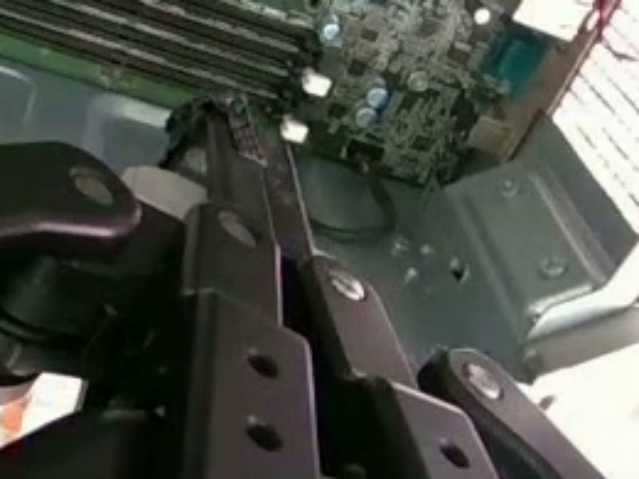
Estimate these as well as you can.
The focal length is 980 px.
The depth at the surface at x=610, y=384 is eleven inches.
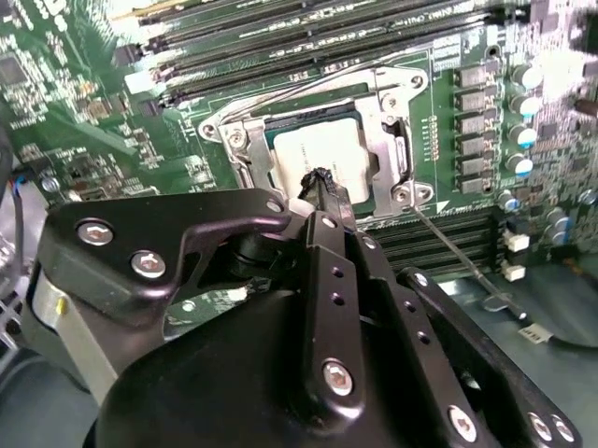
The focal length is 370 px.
The depth at the surface at x=290, y=135 is seven inches.
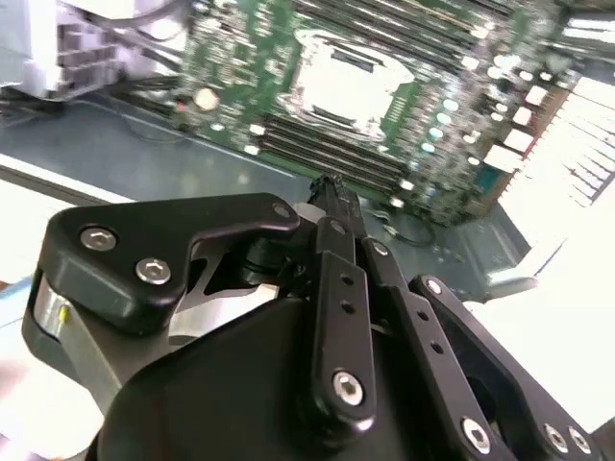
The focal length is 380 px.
The depth at the surface at x=434, y=385 is three inches.
